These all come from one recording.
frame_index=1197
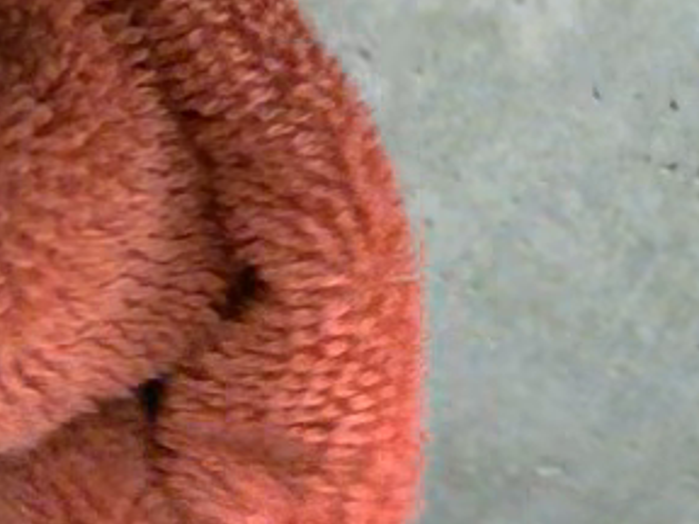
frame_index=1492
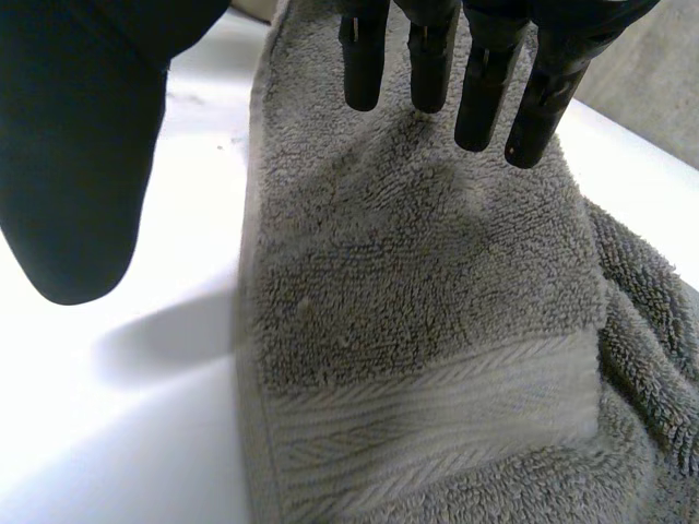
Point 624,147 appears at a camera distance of 21.4 inches.
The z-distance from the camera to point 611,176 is 16.8 inches.
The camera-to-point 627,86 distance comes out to 25.6 inches.
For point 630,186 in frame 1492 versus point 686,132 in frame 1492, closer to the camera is point 630,186 in frame 1492.
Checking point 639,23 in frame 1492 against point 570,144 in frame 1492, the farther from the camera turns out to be point 639,23 in frame 1492.
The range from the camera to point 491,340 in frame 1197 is 24.8 inches.
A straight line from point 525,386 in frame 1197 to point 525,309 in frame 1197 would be 2.4 inches long.
